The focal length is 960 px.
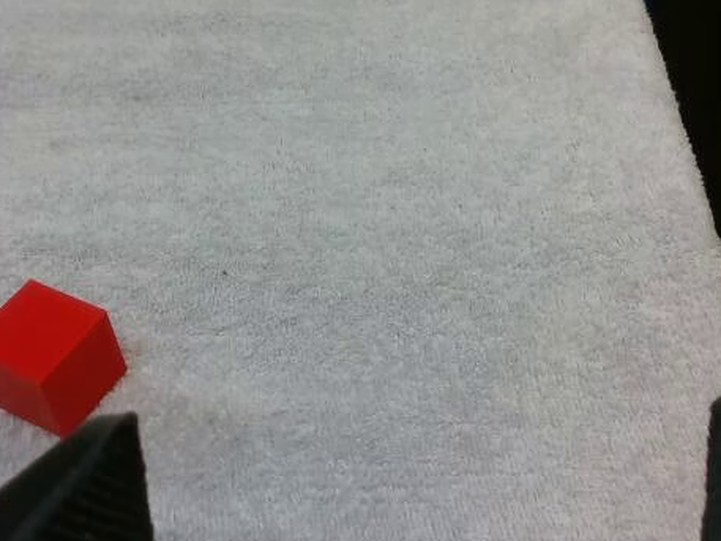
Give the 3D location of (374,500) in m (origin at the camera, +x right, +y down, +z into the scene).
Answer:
(0.005, 0.086, 0.361)

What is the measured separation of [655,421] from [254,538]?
16.2 cm

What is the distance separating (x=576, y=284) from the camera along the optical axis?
433 millimetres

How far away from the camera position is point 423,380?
39.9 cm

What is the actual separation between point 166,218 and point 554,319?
194mm

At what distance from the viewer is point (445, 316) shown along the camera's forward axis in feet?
1.390

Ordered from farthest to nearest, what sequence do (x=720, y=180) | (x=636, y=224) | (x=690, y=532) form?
(x=720, y=180) > (x=636, y=224) > (x=690, y=532)

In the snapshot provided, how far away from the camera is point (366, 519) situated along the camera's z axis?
356 millimetres

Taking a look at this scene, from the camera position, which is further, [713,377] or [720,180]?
[720,180]

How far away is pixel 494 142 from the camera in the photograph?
19.94 inches

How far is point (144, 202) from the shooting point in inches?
19.01

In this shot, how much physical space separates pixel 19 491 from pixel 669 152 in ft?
1.498

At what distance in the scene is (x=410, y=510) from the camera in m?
0.358

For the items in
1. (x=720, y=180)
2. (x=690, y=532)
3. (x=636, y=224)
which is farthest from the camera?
(x=720, y=180)

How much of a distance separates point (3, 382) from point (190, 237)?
4.72 inches

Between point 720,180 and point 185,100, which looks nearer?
point 185,100

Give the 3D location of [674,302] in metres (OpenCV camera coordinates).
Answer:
(0.139, 0.014, 0.424)

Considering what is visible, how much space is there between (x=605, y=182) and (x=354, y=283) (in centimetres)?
14.2

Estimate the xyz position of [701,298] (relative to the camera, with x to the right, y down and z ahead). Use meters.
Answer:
(0.150, 0.013, 0.424)

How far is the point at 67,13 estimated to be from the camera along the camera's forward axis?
1.992ft

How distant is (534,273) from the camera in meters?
0.439

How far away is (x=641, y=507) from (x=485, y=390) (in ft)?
0.249
